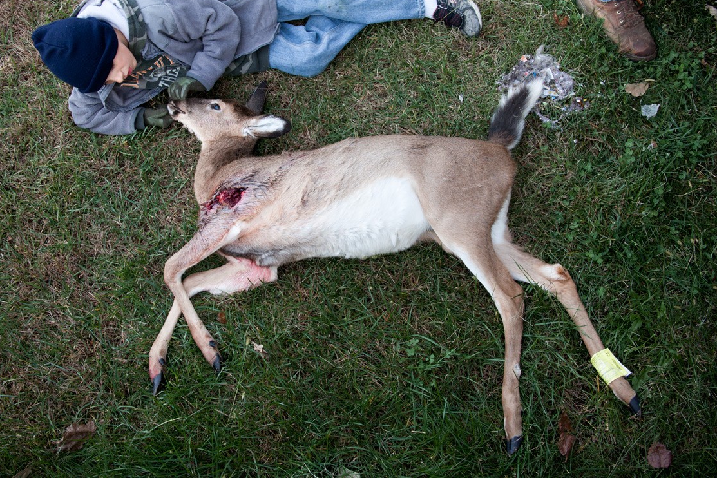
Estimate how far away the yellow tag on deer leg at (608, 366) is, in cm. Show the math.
Opposite edges: (603, 348), (625, 376)
Actual span ≈ 22.0 cm
Span in the image = √((625 − 603)² + (376 − 348)²) = 36 px
Focal length ≈ 520 px
Depth = focal length × actual span ÷ span in the image = 520 × 22.0 ÷ 36 = 317.8 cm
